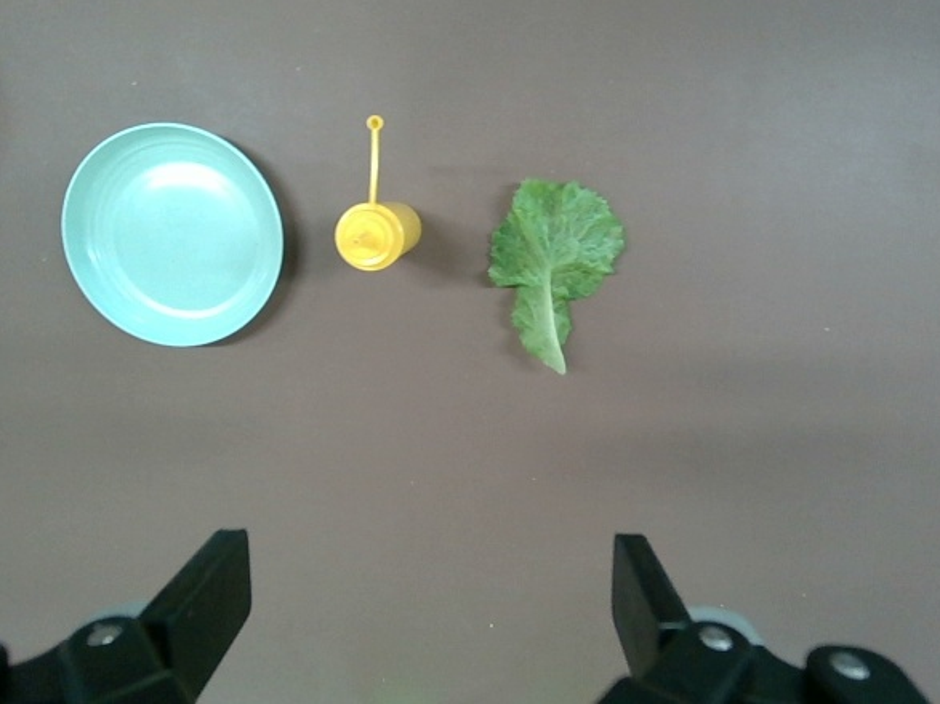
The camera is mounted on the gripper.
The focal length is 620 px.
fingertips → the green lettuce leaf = 16.5 inches
